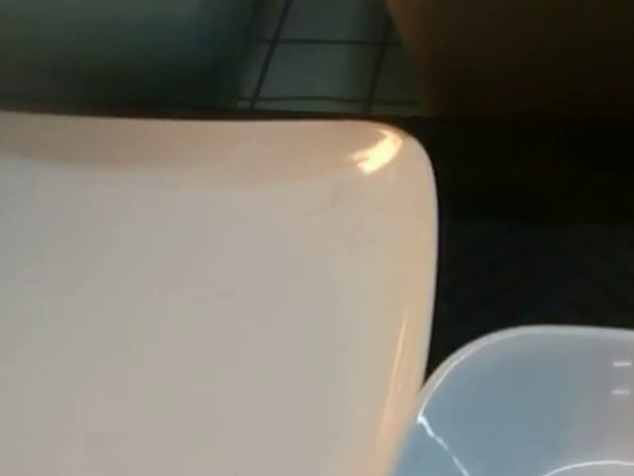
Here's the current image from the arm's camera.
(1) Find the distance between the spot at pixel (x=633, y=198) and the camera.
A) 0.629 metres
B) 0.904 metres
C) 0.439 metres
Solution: C)
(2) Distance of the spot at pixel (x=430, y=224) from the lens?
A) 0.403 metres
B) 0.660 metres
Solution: A)
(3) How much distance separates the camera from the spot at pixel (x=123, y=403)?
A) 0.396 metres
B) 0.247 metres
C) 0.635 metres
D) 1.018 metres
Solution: A)
